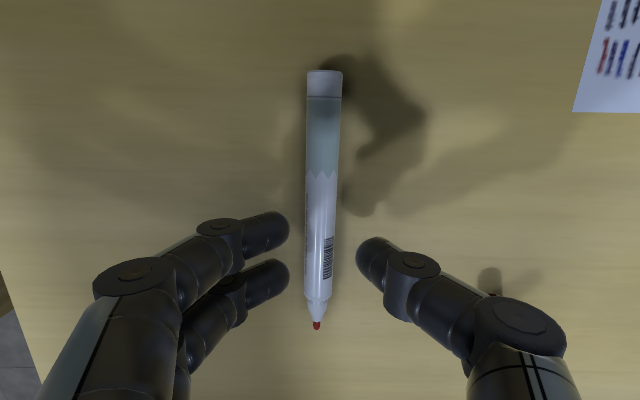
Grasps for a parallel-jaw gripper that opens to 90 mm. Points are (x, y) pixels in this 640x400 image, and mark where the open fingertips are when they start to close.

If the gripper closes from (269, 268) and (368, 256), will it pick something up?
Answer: Yes

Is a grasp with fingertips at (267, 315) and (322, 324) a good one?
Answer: No

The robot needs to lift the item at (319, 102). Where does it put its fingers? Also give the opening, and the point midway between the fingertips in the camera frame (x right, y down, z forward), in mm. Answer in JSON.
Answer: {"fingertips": [[282, 214], [355, 216]], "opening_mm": 37, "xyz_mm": [0, 8, 145]}

